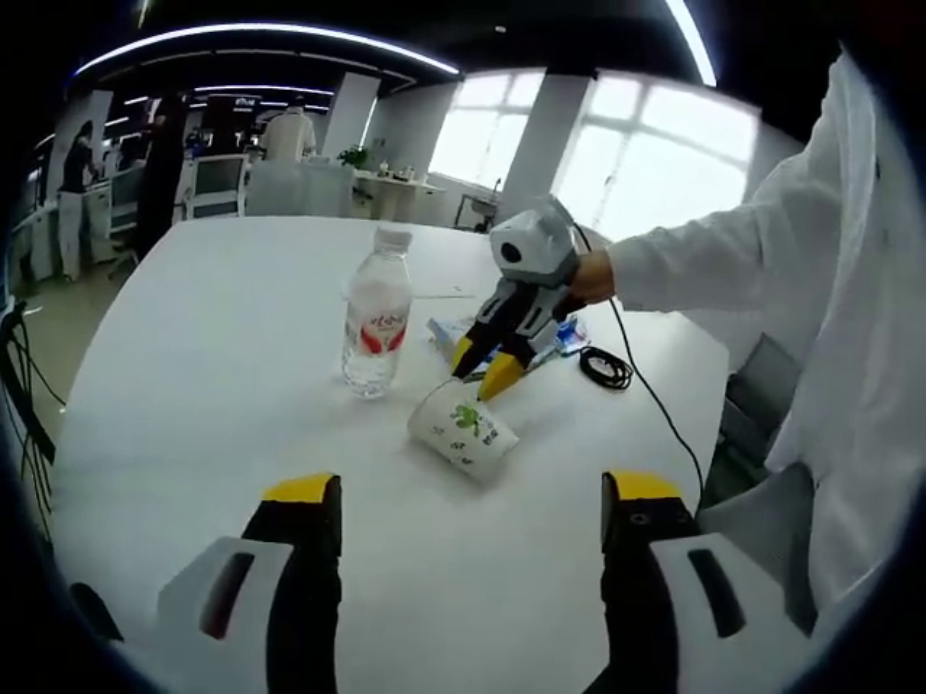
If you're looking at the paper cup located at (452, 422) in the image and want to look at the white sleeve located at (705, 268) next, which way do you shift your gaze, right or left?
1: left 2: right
2
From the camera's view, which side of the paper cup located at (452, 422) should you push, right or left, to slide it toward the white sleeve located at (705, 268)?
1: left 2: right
1
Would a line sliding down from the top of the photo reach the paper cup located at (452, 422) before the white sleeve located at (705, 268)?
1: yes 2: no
2
